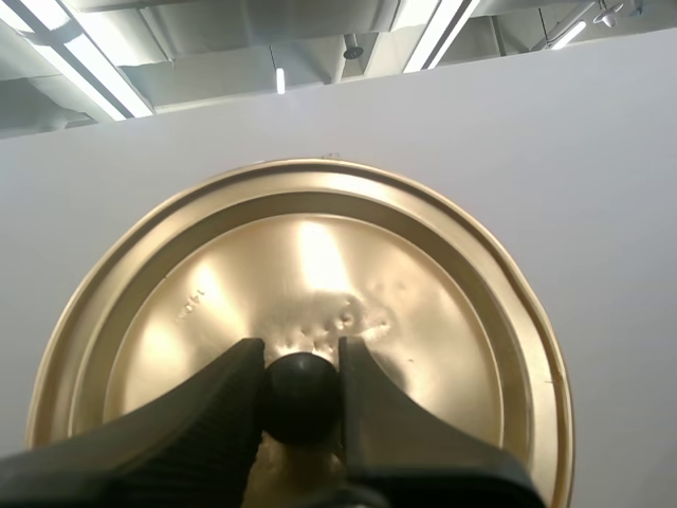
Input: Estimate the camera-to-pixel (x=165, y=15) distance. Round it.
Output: It's about 2.2 meters away.
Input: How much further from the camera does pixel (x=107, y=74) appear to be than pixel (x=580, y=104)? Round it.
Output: Looks like 1.9 meters.
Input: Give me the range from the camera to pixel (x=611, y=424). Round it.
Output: The depth is 0.4 meters.
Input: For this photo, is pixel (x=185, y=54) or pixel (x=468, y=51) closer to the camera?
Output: Pixel (x=185, y=54) is the nearer one.
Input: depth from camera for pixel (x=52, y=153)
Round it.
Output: About 0.3 meters from the camera.
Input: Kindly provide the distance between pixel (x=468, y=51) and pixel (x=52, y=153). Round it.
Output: The distance is about 3.3 meters.
